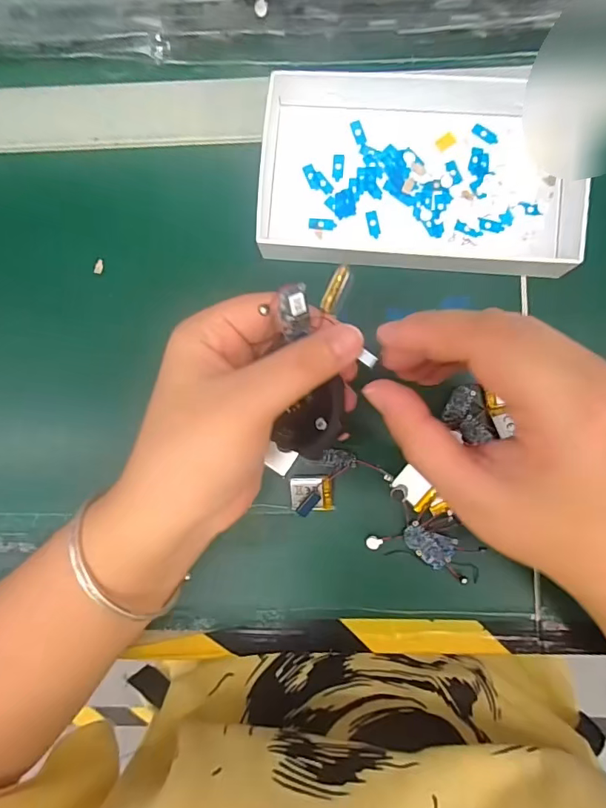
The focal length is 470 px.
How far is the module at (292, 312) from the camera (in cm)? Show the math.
Endpoints: (289, 285), (298, 339)
True size ≈ 2.2 cm
Apparent size = sqrt((298 - 289)^2 + (339 - 285)^2) = 55 px
Distance = focal length * true size / apparent size = 470 * 2.2 / 55 = 18.8 cm
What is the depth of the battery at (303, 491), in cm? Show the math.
Endpoints: (289, 493), (333, 493)
True size ≈ 2.4 cm
Apparent size = 333 - 289 = 44 px
Distance = focal length * true size / apparent size = 470 * 2.4 / 44 = 25.6 cm
